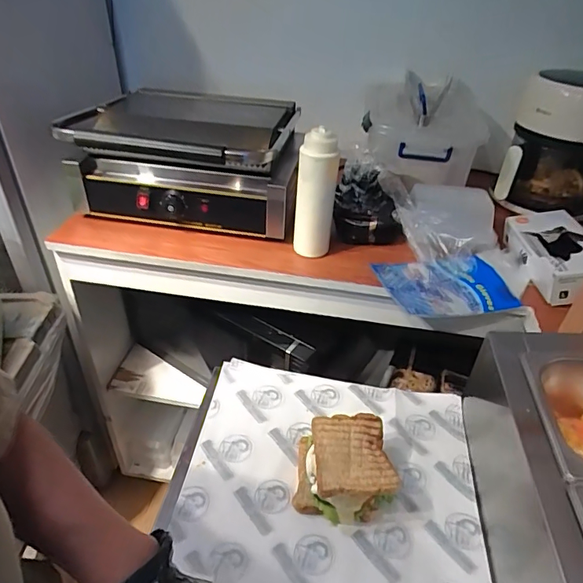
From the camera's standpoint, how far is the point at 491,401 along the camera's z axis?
66.9 cm

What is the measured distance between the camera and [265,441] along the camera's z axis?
60.9 cm

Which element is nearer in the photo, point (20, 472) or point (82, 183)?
point (20, 472)

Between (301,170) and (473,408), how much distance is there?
458mm

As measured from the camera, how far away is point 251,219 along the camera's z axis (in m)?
0.866

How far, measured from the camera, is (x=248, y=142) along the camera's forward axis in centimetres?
84.3

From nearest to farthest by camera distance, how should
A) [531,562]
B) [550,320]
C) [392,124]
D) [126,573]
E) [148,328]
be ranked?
[126,573] → [531,562] → [550,320] → [392,124] → [148,328]

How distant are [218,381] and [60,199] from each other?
2.080 ft

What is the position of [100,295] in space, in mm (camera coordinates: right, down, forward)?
(-426, 8, 1012)

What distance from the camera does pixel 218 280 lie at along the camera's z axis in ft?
2.810

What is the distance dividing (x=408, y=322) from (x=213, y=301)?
0.376 m

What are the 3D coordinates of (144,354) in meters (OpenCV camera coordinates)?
(-0.400, 0.172, 1.232)

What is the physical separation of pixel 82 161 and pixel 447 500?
844 mm

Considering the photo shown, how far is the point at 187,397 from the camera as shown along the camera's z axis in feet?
3.763

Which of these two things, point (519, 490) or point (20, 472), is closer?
point (20, 472)

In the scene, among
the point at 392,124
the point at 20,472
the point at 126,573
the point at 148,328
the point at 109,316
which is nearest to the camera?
the point at 126,573

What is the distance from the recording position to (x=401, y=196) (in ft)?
2.788

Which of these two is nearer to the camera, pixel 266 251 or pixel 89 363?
pixel 266 251

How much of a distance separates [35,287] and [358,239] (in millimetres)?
692

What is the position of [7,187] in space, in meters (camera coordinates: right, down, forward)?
(-0.537, -0.197, 0.860)

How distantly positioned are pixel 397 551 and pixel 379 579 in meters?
0.035

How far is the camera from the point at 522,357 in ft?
1.856

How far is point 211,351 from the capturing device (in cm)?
117.5
